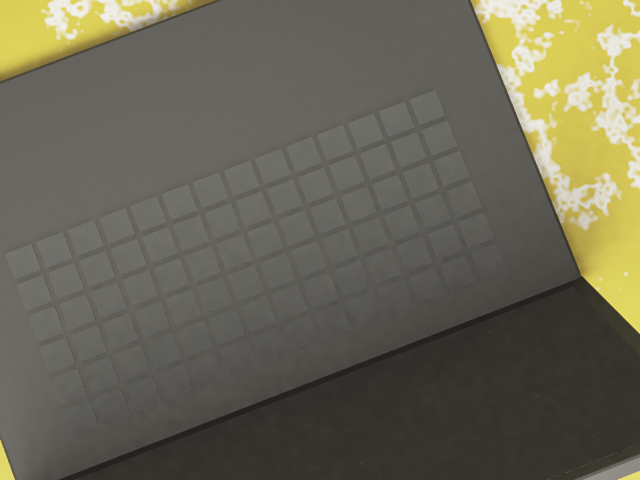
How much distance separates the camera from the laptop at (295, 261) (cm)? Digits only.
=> 88.4
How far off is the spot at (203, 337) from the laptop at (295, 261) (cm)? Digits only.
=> 6.8
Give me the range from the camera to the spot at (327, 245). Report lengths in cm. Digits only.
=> 88.5
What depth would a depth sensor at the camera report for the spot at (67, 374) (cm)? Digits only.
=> 87.7
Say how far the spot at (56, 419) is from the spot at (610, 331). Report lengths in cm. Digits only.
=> 31.2
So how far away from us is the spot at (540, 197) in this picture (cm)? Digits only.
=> 88.9
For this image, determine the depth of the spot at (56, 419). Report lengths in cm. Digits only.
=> 87.6
